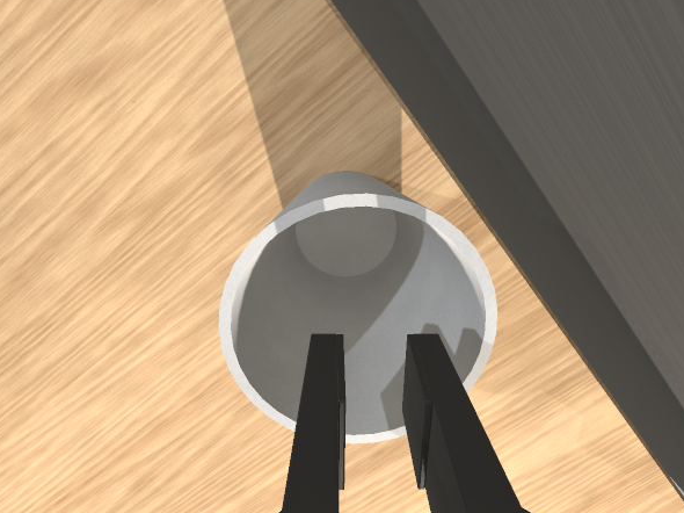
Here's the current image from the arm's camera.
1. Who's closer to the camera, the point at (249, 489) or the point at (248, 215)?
the point at (248, 215)
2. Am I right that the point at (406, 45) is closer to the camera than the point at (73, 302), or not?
no
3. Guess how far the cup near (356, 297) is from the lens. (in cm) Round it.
20 centimetres
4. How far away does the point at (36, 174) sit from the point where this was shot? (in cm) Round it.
20 centimetres
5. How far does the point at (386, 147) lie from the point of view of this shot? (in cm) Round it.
20 centimetres
